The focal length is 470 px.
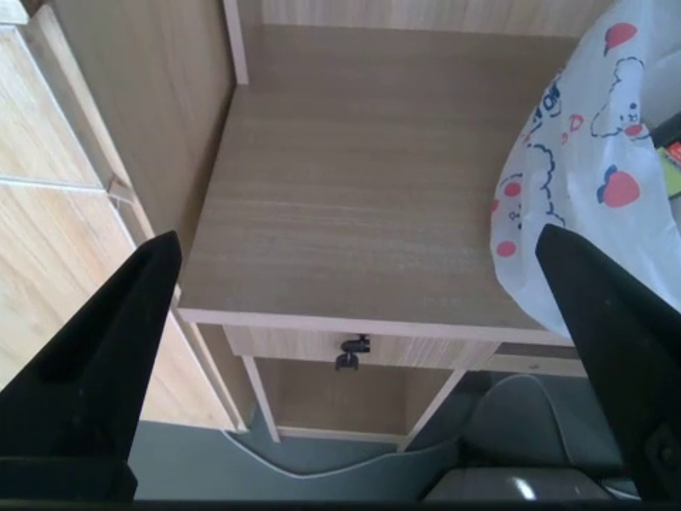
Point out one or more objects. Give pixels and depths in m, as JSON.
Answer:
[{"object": "bag", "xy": [571, 185], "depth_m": 0.386}]

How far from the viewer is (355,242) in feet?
1.58

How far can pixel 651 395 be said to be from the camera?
9.1 centimetres

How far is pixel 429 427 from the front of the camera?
1080 millimetres

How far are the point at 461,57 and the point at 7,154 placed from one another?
572 millimetres

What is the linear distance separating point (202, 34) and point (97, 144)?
222 millimetres

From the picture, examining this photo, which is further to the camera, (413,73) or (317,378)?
(317,378)

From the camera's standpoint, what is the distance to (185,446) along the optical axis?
1027mm

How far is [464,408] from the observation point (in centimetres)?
111.1

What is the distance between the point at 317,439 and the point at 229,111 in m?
0.76

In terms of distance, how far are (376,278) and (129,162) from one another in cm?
24.0

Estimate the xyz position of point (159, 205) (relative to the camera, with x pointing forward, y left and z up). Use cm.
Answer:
(44.0, 17.2, 4.7)

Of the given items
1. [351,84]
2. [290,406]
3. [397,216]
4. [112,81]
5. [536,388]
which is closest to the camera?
[112,81]

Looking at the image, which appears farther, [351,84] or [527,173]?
[351,84]

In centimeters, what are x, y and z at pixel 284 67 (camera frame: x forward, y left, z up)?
(64.3, 7.8, 25.3)

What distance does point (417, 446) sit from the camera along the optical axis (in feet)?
3.47

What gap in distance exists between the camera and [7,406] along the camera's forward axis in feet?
0.24

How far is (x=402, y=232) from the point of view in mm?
492
